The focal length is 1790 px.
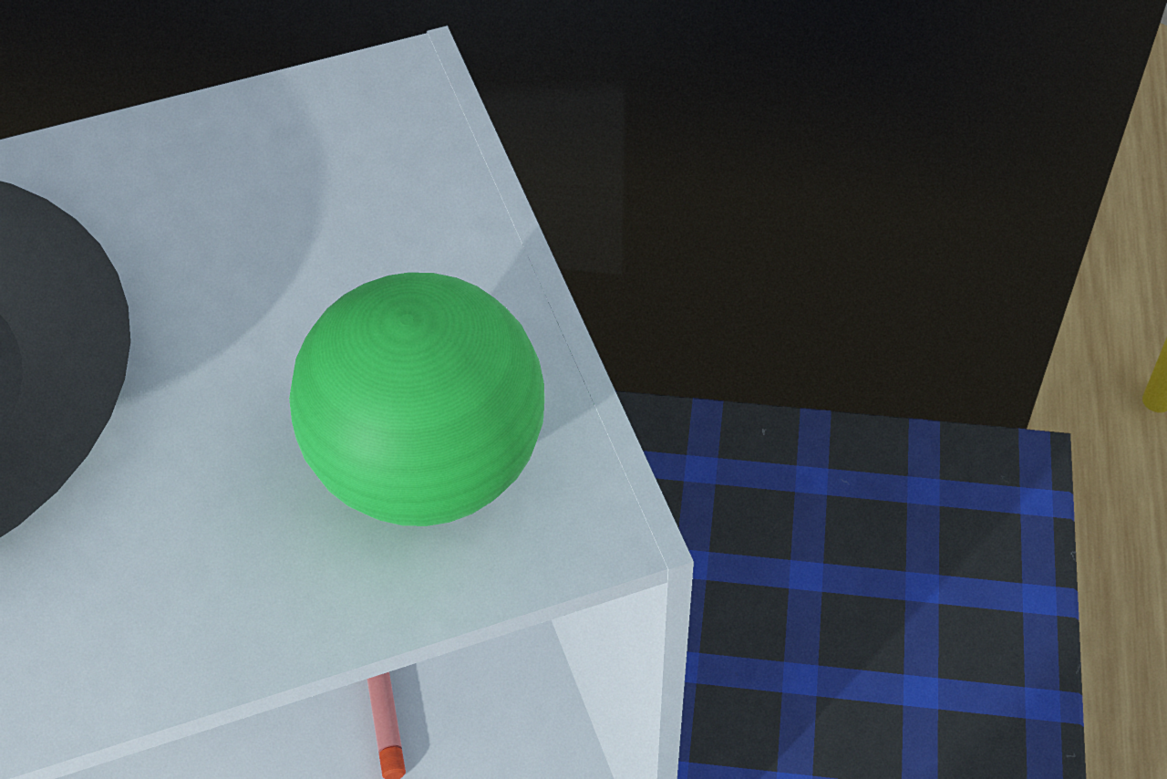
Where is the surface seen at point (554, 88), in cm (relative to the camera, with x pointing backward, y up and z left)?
(-79.4, 13.3, 1.3)

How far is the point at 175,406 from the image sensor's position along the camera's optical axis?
51.2 centimetres

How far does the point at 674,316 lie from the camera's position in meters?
0.912

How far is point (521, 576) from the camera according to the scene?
0.478m

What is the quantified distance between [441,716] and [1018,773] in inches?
8.71

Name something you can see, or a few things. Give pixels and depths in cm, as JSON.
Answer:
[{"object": "ball", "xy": [417, 399], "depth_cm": 43.8}]

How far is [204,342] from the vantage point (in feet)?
1.725

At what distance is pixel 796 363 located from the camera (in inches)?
36.64

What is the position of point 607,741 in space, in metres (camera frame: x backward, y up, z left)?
(-0.663, -0.130, -0.009)

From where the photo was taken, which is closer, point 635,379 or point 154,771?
point 154,771

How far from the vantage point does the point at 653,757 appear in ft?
1.906

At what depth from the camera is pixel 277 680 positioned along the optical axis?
460 mm

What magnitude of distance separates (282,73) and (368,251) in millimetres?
85

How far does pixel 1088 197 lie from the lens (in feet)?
2.648

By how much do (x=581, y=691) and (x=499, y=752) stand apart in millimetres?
39

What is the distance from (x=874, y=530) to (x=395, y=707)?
0.693 ft

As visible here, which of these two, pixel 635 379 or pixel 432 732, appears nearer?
pixel 432 732

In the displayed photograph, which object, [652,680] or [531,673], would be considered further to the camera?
[531,673]
